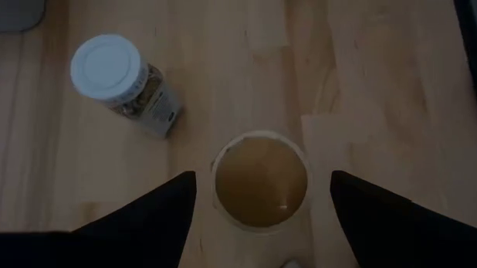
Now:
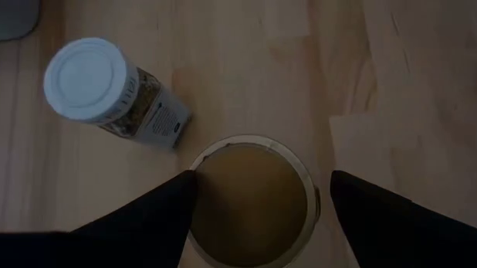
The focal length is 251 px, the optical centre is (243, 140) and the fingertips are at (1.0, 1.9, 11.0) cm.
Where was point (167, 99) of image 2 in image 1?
[165, 90]
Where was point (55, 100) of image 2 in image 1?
[79, 81]
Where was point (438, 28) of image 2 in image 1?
[388, 48]
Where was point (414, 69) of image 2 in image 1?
[369, 80]
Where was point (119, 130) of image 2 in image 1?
[127, 111]
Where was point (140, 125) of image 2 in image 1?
[144, 109]
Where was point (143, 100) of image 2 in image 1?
[149, 88]
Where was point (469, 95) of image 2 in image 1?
[409, 103]
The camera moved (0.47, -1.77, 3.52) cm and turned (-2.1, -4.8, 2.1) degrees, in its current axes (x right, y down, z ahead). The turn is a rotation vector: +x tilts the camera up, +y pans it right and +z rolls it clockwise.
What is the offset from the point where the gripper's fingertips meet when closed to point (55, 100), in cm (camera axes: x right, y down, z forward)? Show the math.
In image 1: (79, 81)
Lens distortion: small
Without the rotation = (79, 81) rotated by (2.1, 4.8, -2.1) degrees = (104, 80)
Disparity in x = 104 − 55 = 49 px
Pixels from centre = 104 − 243 = -139 px
Depth = (focal length × move right − pixels from centre × move ahead) / disparity = (251 × 0.47 − (-139) × 3.52) / 49 = (117.97 − (-489.28)) / 49 = 607.25 / 49 = 12.4 cm
Right of the camera = (x − centre x) × depth / focal length = (55 − 243) × 12.4 / 251 = -9.3 cm
Down from the camera = (y − centre y) × depth / focal length = (100 − 140) × 12.4 / 251 = -2.0 cm
Offset = (right, down, depth) − fingertips = (-9.3, -2.0, 12.4) − (1.0, 1.9, 11.0) = (-10.3, -3.9, 1.4) cm
Would the fingertips close on that exact spot? no
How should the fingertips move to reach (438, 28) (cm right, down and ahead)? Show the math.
In image 1: (388, 48)
Lens distortion: small
Without the rotation = (388, 48) rotated by (2.1, 4.8, -2.1) degrees = (416, 26)
Disparity in x = 416 − 438 = -22 px
Pixels from centre = 416 − 243 = 173 px
Depth = (focal length × move right − pixels from centre × move ahead) / disparity = (251 × 0.47 − 173 × 3.52) / (-22) = (117.97 − 608.96) / (-22) = -490.99 / (-22) = 22.3 cm
Right of the camera ≈ 17.6 cm
Down from the camera ≈ -10.1 cm
Offset = (right, down, depth) − fingertips = (17.6, -10.1, 22.3) − (1.0, 1.9, 11.0) = (16.6, -12.0, 11.3) cm
Would the fingertips close on that exact spot? no
